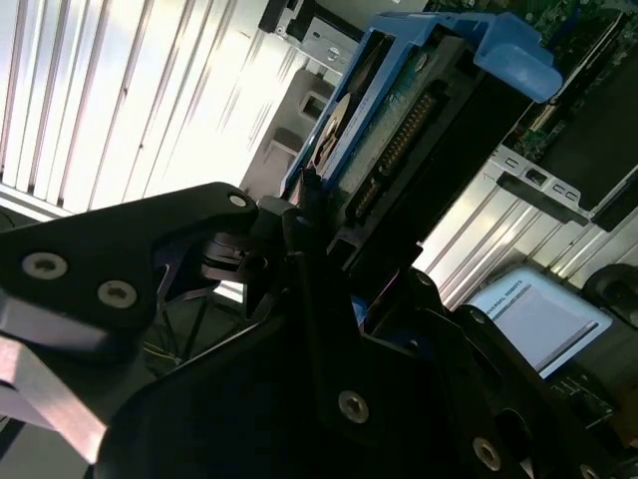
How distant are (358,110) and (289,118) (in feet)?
1.11

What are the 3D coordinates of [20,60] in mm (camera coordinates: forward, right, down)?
(456, -346, -207)

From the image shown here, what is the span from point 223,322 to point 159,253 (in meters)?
1.71

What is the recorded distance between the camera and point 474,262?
598 millimetres

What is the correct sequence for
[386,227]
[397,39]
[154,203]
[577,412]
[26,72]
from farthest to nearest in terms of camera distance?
[577,412] > [26,72] > [397,39] > [386,227] > [154,203]

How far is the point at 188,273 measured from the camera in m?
0.10

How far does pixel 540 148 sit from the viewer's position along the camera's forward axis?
1.595 ft

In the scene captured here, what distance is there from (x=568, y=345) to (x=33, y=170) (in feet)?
2.80

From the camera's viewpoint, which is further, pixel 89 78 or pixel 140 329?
pixel 89 78

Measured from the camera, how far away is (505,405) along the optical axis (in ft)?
0.32

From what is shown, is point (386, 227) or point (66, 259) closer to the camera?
point (66, 259)

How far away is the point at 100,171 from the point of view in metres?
0.53

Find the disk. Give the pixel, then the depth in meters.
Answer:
[399, 119], 0.116 meters

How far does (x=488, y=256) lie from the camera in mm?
593

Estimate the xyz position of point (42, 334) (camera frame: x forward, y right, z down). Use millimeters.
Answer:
(63, -44, 16)

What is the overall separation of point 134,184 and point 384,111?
0.48 metres

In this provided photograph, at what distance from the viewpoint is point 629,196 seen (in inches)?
13.72

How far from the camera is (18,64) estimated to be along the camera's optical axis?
45.8 centimetres
